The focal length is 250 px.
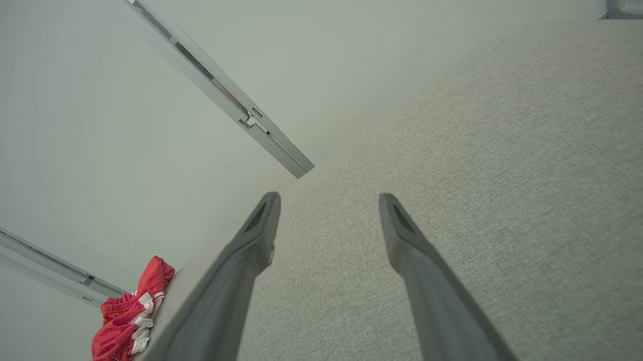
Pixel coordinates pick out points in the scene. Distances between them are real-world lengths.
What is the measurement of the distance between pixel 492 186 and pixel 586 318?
0.107m

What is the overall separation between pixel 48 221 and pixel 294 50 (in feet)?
3.558

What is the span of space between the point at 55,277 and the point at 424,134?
1.373 meters

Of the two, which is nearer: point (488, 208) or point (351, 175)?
point (488, 208)

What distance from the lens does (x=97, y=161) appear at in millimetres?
767

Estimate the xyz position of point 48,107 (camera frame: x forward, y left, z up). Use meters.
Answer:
(0.675, 0.784, 0.205)

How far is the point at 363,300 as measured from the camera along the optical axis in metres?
0.212

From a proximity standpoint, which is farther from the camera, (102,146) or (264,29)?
(102,146)

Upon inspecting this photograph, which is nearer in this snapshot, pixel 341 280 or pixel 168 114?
pixel 341 280

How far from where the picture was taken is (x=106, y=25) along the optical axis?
1.953ft

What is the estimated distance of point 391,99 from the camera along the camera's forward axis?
0.728m

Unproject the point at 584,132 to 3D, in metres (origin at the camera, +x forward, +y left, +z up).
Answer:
(0.184, -0.205, 0.035)

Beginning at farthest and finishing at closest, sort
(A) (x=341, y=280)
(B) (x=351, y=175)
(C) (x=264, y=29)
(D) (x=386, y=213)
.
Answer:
(C) (x=264, y=29), (B) (x=351, y=175), (A) (x=341, y=280), (D) (x=386, y=213)

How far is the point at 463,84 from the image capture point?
13.27 inches

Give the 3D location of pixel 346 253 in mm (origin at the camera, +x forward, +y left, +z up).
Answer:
(259, -27, -79)

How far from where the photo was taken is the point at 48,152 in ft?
2.430

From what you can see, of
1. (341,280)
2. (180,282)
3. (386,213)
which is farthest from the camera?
(180,282)

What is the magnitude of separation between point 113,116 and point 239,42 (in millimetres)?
431

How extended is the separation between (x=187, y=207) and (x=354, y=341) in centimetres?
84.2

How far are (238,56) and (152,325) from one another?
0.650 meters

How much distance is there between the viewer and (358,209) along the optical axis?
0.292 meters

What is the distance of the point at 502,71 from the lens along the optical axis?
11.82 inches

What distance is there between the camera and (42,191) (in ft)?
2.639
